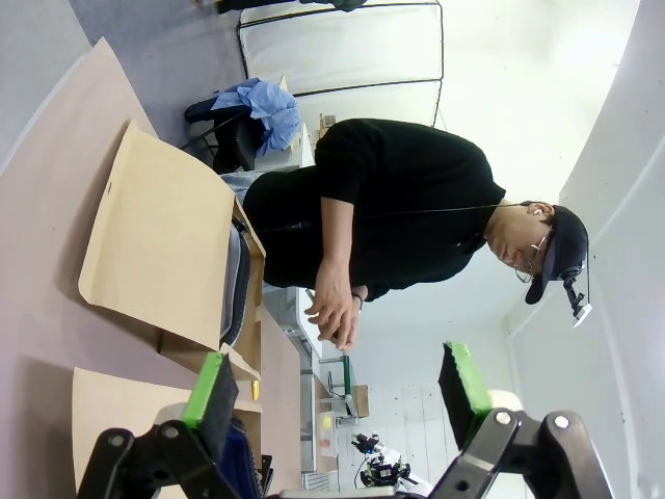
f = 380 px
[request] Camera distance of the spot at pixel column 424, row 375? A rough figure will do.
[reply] It's 359 cm away.
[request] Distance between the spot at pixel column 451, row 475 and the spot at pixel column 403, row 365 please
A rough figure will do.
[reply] It comes to 384 cm.
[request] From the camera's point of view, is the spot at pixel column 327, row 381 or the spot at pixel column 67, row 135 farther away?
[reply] The spot at pixel column 327, row 381 is the farther one.
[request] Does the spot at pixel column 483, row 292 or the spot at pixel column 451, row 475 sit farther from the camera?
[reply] The spot at pixel column 483, row 292, by depth.
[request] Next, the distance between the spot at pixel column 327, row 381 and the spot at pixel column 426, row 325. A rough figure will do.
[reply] It's about 186 cm.
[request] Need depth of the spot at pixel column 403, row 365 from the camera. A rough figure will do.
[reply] 369 cm, roughly.
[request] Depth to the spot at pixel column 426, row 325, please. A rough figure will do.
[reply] 399 cm.
